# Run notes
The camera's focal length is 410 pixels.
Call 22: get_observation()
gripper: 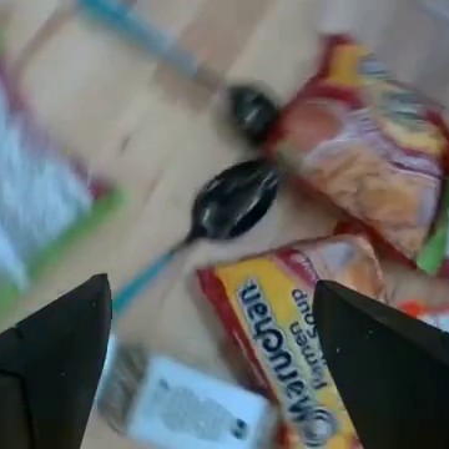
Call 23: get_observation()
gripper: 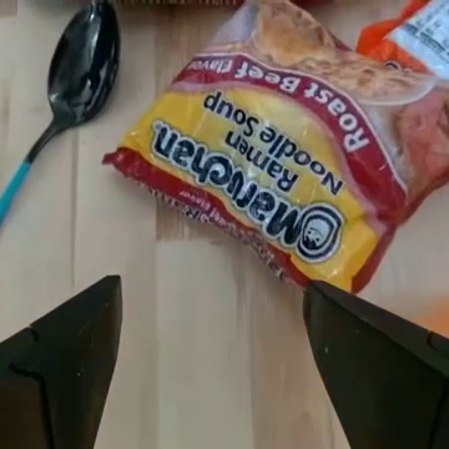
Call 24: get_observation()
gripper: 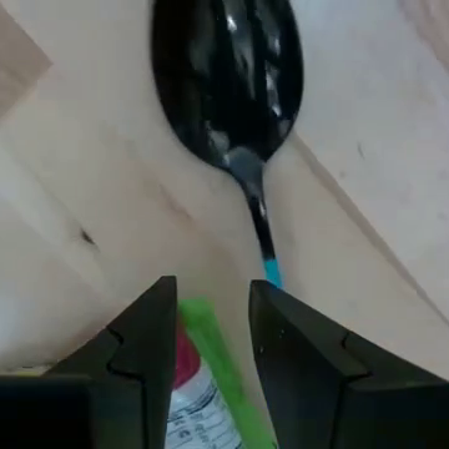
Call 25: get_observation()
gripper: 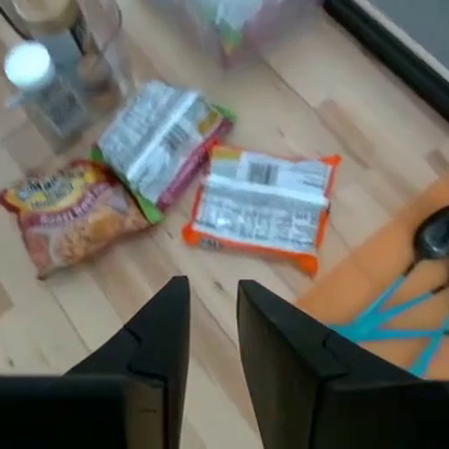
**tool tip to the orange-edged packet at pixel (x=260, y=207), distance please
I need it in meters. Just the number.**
0.31

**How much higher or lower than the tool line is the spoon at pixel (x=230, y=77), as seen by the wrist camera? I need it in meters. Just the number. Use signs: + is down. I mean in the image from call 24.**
-0.05

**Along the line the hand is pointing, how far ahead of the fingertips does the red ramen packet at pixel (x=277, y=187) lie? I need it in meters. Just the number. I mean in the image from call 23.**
0.06

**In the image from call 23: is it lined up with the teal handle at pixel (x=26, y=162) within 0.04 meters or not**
no

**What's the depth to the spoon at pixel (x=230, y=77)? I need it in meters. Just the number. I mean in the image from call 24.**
0.12

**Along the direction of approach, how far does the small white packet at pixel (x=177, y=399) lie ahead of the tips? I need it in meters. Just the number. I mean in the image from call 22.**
0.06

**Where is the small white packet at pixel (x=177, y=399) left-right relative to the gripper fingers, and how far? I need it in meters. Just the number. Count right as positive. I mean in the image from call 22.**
-0.01

